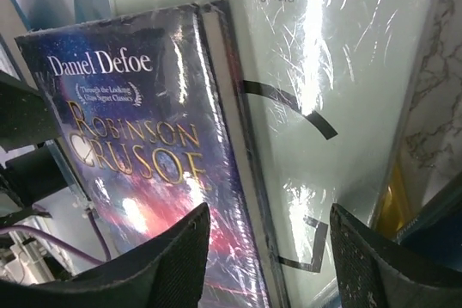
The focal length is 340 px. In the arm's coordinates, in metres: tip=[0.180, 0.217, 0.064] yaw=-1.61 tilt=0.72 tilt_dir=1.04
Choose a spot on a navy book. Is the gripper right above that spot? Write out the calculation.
Navy book: pixel (142, 87)
Where the gripper would land: (290, 192)
Offset right in the picture ≈ -0.065 m
Offset up in the picture ≈ 0.045 m
Picture right, in the arm's axes = (cos(yaw), sin(yaw)) = (cos(-1.61), sin(-1.61)) = (-0.039, -0.999)
Picture up, in the arm's axes = (-sin(yaw), cos(yaw)) = (0.999, -0.039)
Move = offset right × picture right + offset up × picture up = -0.065 × (-0.039, -0.999) + 0.045 × (0.999, -0.039) = (0.047, 0.063) m
New position = tip + move = (0.180, 0.217) + (0.047, 0.063) = (0.227, 0.280) m
Length of the move = √(0.047² + 0.063²) = 0.079 m
Lined up (within 0.02 m)? 0.079 ≥ 0.02, so no
